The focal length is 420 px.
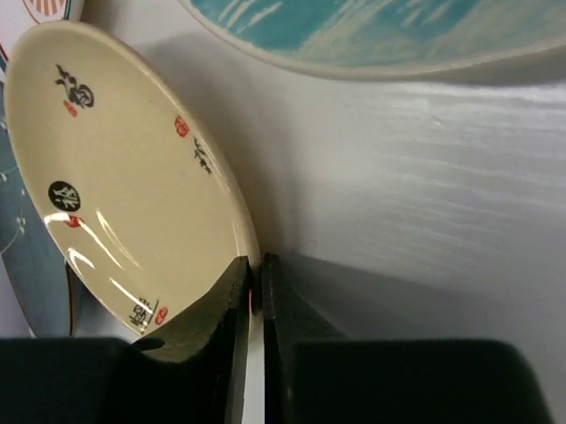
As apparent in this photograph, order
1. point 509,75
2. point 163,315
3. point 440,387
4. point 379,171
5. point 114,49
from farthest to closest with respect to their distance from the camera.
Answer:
1. point 163,315
2. point 114,49
3. point 379,171
4. point 509,75
5. point 440,387

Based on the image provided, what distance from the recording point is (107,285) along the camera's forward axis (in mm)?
219

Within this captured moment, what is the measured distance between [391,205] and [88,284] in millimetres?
180

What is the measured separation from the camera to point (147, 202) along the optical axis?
0.19m

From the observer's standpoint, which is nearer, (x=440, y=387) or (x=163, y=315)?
(x=440, y=387)

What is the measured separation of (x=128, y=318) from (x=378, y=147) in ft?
0.54

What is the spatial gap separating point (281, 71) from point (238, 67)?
0.02 metres

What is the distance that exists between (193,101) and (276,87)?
0.150 ft

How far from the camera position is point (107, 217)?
214 mm

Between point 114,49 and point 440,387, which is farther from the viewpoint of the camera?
point 114,49

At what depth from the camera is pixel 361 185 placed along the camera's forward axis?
114 millimetres

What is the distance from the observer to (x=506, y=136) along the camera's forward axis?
3.41 inches

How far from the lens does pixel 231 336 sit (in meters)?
0.09

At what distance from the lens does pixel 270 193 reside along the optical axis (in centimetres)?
14.1

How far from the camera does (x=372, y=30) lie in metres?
0.08

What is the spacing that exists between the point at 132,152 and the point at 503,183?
0.15 metres

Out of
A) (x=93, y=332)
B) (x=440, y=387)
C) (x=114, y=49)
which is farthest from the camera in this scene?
(x=93, y=332)

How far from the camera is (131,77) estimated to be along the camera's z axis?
0.15m

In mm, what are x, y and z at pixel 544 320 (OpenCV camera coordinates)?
(55, 23, 88)

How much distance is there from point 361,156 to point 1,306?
0.55m

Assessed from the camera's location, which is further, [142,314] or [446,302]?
[142,314]

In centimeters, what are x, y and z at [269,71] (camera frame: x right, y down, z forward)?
(-0.4, -4.4, 13.0)

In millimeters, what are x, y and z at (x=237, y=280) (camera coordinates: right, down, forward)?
(-13, 19, 117)
